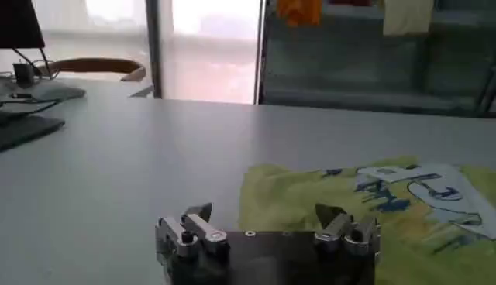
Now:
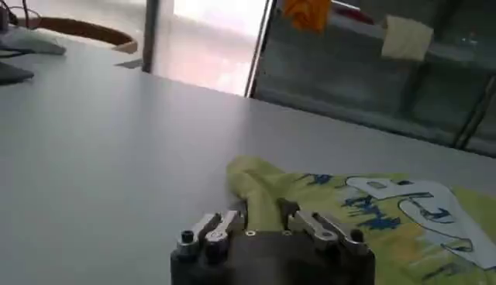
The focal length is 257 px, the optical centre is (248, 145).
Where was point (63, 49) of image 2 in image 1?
[83, 92]
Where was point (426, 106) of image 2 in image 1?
[440, 77]
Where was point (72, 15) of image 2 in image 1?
[84, 54]
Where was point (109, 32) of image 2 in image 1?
[119, 63]
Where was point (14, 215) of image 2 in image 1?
[76, 245]
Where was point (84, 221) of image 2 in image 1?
[130, 243]
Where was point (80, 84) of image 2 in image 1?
[104, 121]
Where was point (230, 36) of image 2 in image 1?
[231, 44]
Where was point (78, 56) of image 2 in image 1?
[96, 94]
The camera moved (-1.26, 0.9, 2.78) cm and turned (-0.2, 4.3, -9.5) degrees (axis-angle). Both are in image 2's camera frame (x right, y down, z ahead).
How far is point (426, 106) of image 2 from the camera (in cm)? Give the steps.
Same point in image 1: (440, 77)
Lens distortion: small
With the camera's turn undone = (440, 77) rotated by (0.2, -4.3, 9.5) degrees = (420, 109)
Parallax in x = 420 − 426 = -6 px, too small to triangulate
Depth by eye ≈ 133.8 cm
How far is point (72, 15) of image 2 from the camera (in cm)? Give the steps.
Same point in image 1: (84, 54)
Lens distortion: small
With the camera's turn undone = (84, 54) rotated by (0.2, -4.3, 9.5) degrees = (74, 20)
Parallax in y = 20 − 15 = 5 px, too small to triangulate
Depth by eye ≈ 161.0 cm
